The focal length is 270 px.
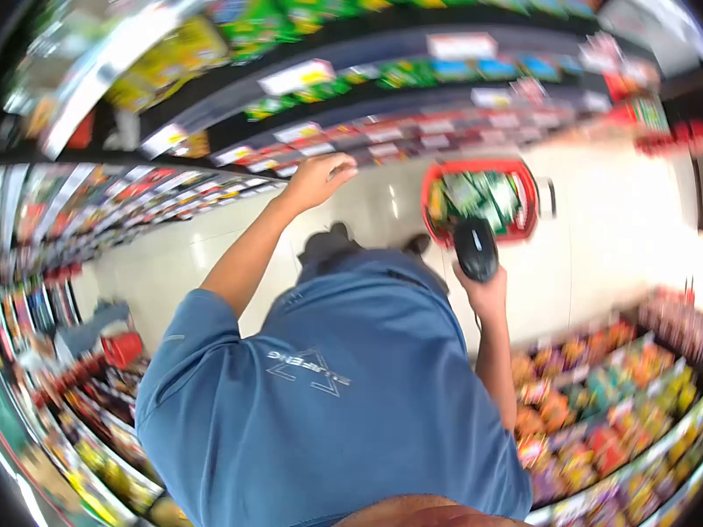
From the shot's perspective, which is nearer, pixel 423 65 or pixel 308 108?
pixel 423 65

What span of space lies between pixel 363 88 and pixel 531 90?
399mm

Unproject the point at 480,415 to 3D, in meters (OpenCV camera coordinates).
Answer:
(0.135, 0.160, 0.227)

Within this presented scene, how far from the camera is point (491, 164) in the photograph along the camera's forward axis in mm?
853

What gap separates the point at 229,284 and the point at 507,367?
18.35 inches

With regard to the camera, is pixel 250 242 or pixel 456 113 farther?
pixel 456 113

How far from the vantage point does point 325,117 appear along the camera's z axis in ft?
2.021

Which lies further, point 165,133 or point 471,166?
point 471,166

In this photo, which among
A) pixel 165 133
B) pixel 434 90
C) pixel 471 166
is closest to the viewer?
pixel 165 133

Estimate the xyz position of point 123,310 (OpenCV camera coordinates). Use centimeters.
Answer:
(-194.5, 42.2, 166.4)

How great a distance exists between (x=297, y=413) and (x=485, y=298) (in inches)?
12.74

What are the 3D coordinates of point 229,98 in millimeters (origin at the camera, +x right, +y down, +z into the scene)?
(-203, -271, 350)

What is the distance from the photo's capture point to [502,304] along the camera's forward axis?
1.231 feet

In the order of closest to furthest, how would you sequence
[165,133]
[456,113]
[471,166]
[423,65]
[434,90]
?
[165,133] < [423,65] < [434,90] < [456,113] < [471,166]

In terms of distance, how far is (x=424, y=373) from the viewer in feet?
0.843

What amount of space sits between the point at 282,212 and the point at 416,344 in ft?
0.922

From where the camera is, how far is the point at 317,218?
4.314 feet

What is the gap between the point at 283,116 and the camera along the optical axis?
0.591 m

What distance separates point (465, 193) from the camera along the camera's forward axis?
2.973 feet

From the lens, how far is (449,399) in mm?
234

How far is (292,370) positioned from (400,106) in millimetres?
668

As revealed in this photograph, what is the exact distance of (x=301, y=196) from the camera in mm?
420

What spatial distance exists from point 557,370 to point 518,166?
96.4 centimetres
